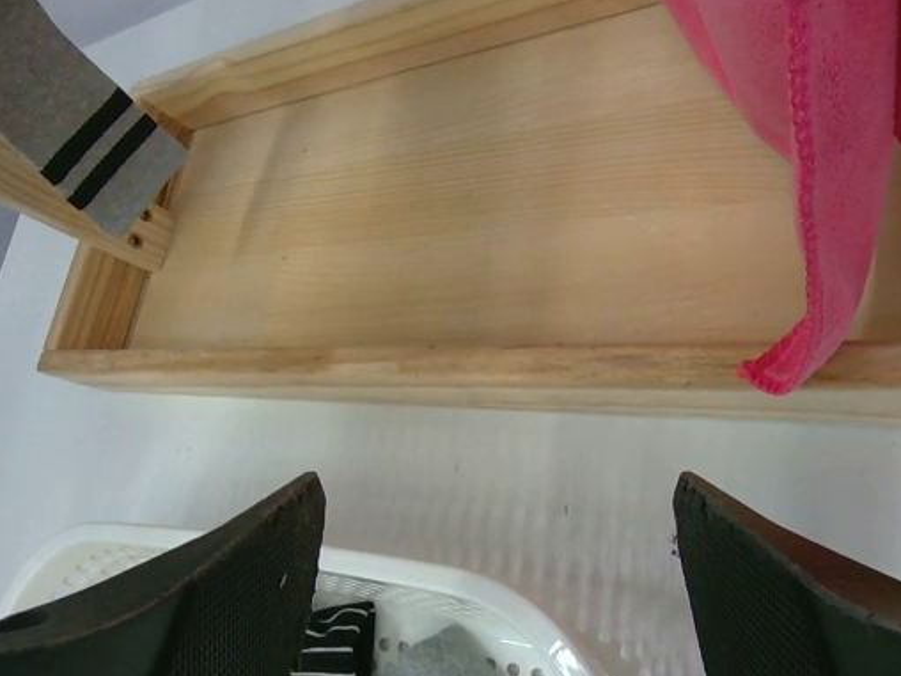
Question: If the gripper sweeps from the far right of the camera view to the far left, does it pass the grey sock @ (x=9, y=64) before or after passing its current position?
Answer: after

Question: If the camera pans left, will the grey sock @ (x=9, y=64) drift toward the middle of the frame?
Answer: yes

